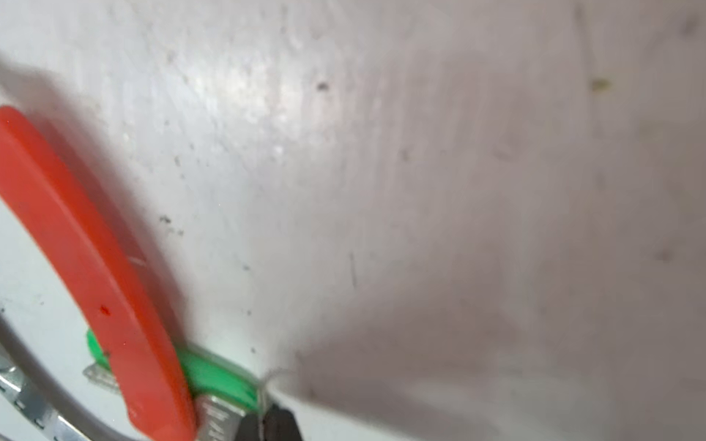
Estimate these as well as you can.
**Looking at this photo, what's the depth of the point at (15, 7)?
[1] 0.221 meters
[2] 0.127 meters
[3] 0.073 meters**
[3]

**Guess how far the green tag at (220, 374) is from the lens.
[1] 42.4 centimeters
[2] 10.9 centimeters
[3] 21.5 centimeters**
[2]

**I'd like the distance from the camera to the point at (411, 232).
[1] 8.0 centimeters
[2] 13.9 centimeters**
[1]

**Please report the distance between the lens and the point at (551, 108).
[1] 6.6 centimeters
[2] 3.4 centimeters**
[1]

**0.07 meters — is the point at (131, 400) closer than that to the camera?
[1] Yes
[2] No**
[2]

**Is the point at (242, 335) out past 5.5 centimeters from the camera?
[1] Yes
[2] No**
[1]

